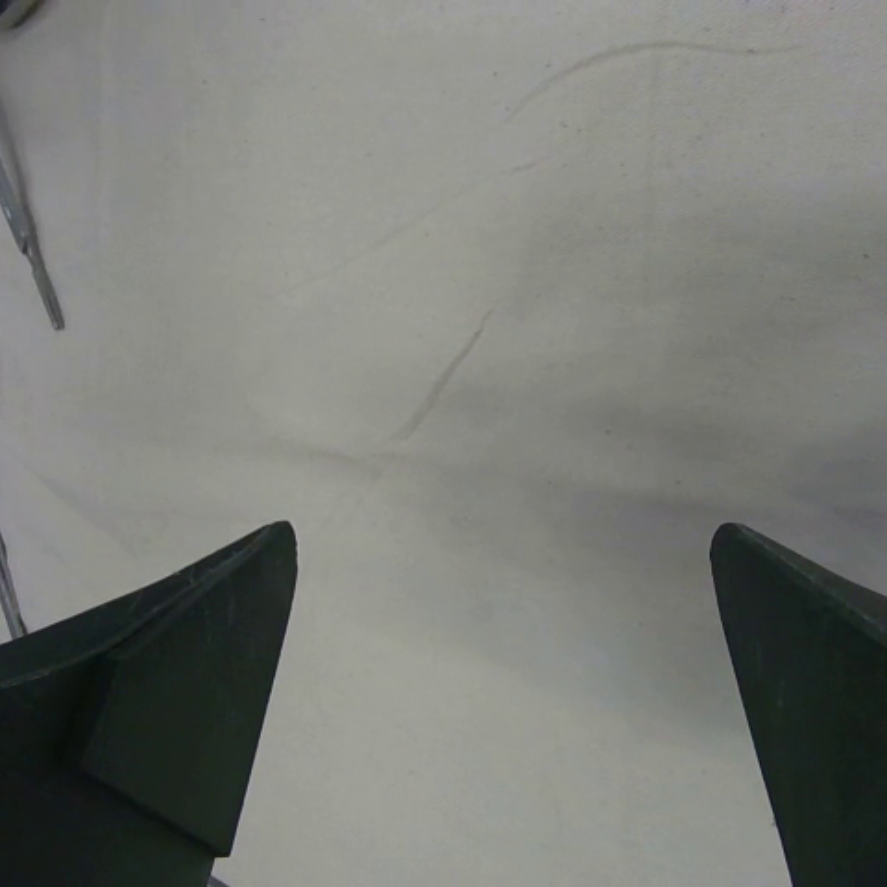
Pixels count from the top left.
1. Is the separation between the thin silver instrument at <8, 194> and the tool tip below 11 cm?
No.
